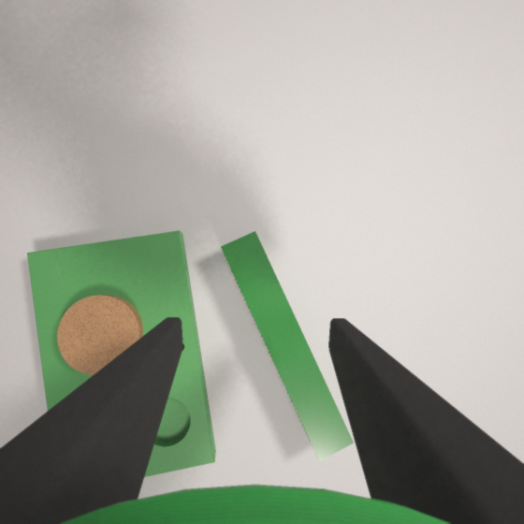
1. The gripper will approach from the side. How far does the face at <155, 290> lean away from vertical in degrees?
90°
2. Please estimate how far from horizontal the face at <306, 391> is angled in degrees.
0°
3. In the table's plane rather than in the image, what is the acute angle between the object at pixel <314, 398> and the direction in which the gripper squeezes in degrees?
65°
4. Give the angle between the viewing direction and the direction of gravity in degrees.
6°
